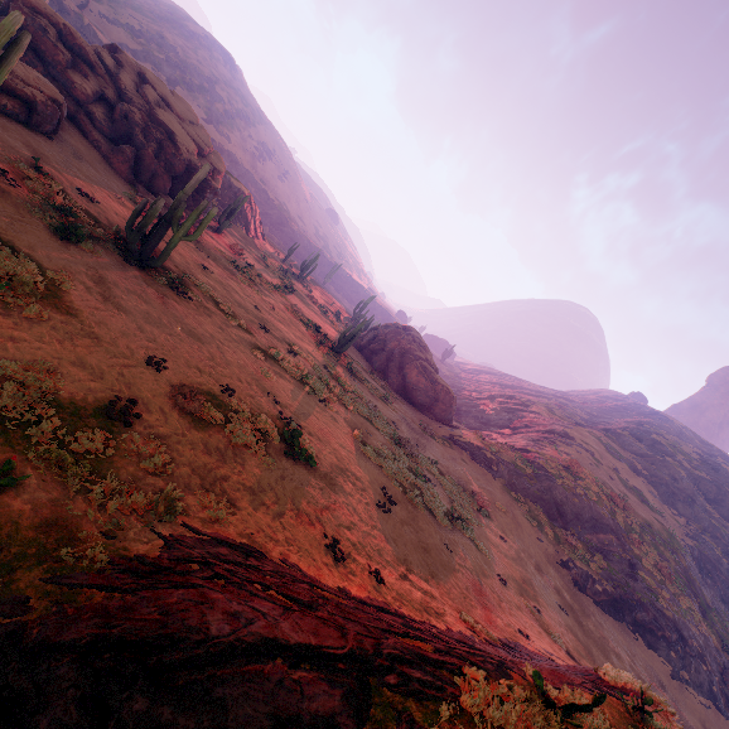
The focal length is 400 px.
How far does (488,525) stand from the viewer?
2168 centimetres

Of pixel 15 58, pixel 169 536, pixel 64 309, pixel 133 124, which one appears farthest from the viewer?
pixel 133 124

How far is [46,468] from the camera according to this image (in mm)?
5103

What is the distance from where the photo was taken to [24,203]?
33.8ft

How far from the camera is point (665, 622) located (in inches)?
1067

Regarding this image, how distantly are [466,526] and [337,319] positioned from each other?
29.2 meters

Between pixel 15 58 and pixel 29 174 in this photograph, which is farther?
pixel 29 174

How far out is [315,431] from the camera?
527 inches

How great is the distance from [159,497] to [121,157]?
21125 millimetres

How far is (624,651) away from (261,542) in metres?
25.9

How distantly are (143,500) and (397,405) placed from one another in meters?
24.7

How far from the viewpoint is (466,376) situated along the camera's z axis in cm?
7367

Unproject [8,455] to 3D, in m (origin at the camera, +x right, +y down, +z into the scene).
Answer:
(-4.44, 1.14, 4.85)

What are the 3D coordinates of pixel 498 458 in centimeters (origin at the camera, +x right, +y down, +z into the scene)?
(1040, 733, 3165)

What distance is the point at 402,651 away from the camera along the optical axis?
4.05 meters

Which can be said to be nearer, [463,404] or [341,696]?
[341,696]

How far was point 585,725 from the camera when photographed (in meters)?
4.60

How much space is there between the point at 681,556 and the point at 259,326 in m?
42.7

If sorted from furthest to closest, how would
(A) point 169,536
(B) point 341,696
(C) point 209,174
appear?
(C) point 209,174
(A) point 169,536
(B) point 341,696

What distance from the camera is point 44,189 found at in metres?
11.8

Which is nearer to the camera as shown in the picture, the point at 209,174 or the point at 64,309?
the point at 64,309

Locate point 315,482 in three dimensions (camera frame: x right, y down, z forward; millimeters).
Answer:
(-1298, 3129, 10589)

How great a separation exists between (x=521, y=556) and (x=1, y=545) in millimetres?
22753
